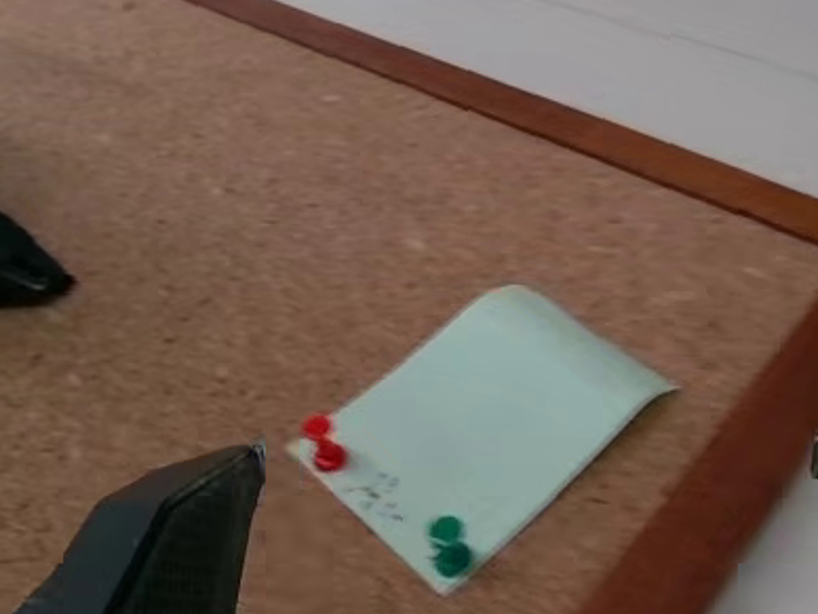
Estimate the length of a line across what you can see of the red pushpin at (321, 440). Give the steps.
Real size ≈ 1.3 cm
Opposite edges: (310, 416), (336, 472)
Size in pixels = √((336 - 310)² + (472 - 416)²) = 62 px
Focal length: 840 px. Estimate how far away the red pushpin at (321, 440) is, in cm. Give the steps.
Depth = focal length × real size / size in pixels = 840 × 1.3 / 62 = 17.6 cm
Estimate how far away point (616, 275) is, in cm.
21.4
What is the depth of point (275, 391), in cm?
19.2
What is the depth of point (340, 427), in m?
0.18
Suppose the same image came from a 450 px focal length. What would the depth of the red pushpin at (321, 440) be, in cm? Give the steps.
Depth = focal length × real size / size in pixels = 450 × 1.3 / 62 = 9.4 cm
